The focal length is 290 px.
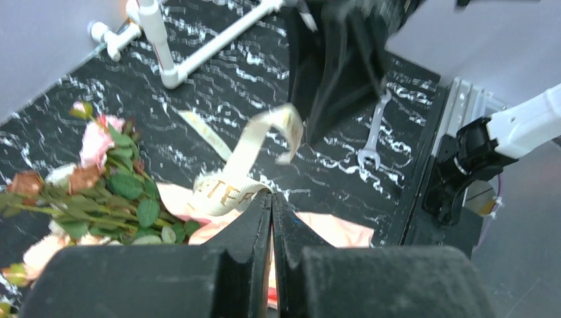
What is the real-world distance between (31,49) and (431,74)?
858mm

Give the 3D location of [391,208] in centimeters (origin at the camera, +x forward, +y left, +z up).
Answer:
(53.3, -21.8, -8.7)

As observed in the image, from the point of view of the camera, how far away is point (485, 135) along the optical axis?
461 mm

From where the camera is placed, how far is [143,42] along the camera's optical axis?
0.645m

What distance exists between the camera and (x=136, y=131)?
1.765ft

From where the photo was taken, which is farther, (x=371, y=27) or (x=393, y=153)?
(x=393, y=153)

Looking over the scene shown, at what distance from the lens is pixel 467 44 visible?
638 mm

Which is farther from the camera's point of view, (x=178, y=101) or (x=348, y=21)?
(x=178, y=101)

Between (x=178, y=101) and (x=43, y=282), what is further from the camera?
(x=178, y=101)

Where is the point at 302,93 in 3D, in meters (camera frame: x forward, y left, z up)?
(0.279, -0.026, 0.067)

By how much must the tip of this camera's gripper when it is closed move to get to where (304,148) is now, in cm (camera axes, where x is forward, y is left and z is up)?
(42.1, -6.0, 4.5)

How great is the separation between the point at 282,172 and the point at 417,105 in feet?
1.227

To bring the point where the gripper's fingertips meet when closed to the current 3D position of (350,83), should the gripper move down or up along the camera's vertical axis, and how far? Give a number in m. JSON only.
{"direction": "up", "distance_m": 0.085}

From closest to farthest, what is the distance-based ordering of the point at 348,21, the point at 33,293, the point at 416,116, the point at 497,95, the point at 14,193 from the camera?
1. the point at 33,293
2. the point at 348,21
3. the point at 14,193
4. the point at 416,116
5. the point at 497,95

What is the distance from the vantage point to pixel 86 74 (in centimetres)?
58.5

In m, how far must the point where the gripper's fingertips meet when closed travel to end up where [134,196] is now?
0.343

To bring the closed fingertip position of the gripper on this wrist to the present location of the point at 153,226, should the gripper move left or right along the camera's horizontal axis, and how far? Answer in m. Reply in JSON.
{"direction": "left", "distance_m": 0.178}

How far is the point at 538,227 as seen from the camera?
55.2 cm

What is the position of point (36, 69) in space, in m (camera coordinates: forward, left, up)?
(0.527, 0.446, 0.173)

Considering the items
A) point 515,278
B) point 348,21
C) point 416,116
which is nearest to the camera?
point 348,21

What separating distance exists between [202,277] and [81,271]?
13mm

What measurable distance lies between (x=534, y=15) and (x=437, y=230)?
45.3 centimetres

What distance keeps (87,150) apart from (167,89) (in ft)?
0.707

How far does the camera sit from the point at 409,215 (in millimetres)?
534

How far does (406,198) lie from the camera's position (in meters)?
0.547

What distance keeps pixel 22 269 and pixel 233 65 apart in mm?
508

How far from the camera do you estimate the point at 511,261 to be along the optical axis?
51.3 centimetres
